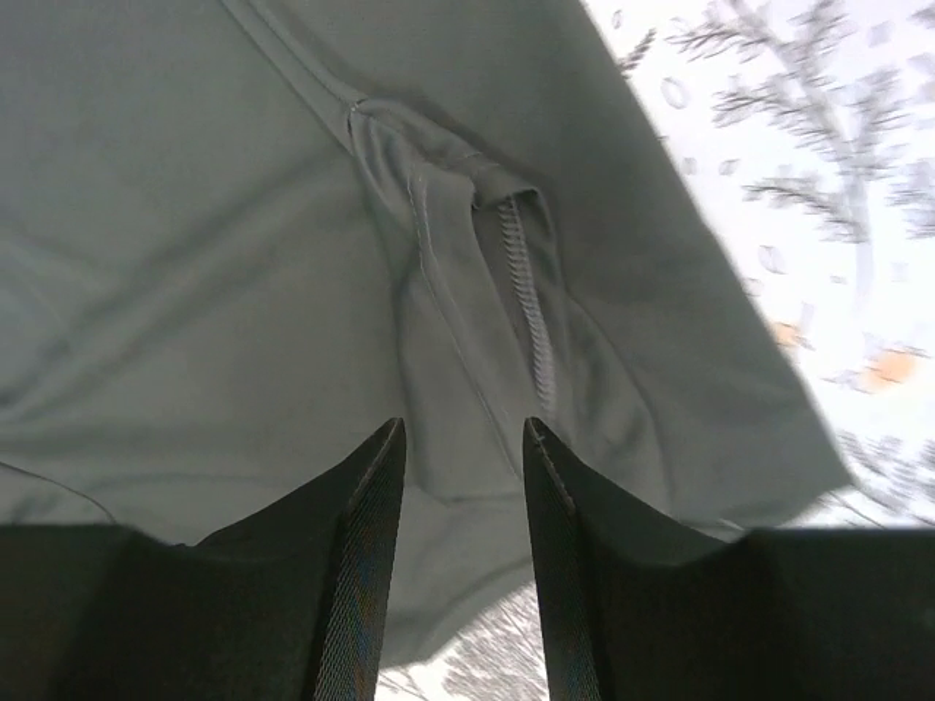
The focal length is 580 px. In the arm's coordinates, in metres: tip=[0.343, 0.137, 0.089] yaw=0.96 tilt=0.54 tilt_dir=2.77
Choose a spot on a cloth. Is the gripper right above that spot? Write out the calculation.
Cloth: at (300, 225)
Going straight down, the gripper lands at: (492, 343)
Error right in the picture ~ -0.074 m
Error up in the picture ~ 0.042 m
Picture right, in the arm's axes = (cos(yaw), sin(yaw)) = (cos(0.96), sin(0.96)) = (0.574, 0.819)
Picture up, in the arm's axes = (-sin(yaw), cos(yaw)) = (-0.819, 0.574)
Move = error right * picture right + error up * picture up = -0.074 * (0.574, 0.819) + 0.042 * (-0.819, 0.574) = (-0.077, -0.036) m
New position = tip + move = (0.343, 0.137) + (-0.077, -0.036) = (0.266, 0.101) m
Distance to move = sqrt((-0.077)**2 + (-0.036)**2) = 0.085 m
Lined up (within 0.02 m)? 0.085 >= 0.02, so no
